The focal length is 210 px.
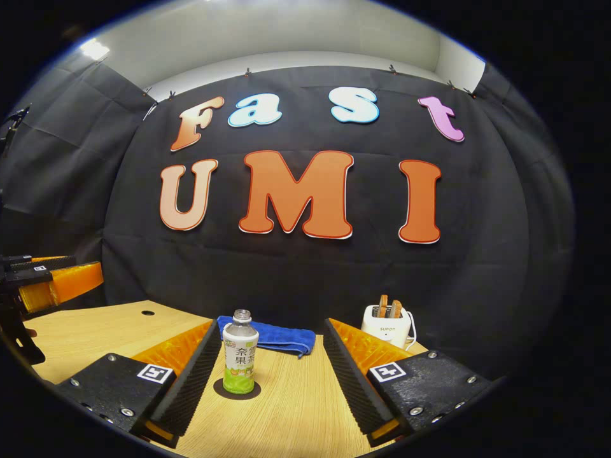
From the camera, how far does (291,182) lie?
611mm

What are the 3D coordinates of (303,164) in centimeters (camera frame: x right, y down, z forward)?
(0.1, -23.2, 62.1)

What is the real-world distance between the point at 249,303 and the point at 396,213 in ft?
1.778

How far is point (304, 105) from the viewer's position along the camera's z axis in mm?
686

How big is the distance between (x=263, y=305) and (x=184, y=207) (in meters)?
0.497

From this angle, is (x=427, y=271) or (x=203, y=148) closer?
(x=427, y=271)

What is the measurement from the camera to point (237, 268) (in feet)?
1.980

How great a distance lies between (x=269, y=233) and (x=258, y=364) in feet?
1.369

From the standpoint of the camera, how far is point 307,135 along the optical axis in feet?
2.130

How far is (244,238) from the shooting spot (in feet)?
2.015

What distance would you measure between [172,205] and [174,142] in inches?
15.15

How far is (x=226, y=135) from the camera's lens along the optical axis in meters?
0.703

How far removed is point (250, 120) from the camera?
2.339 ft

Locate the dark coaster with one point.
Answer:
(229, 395)

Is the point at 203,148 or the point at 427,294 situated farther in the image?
the point at 203,148

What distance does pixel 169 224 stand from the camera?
2.133 ft

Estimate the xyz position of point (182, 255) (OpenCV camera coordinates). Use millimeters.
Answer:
(-438, 108, 636)
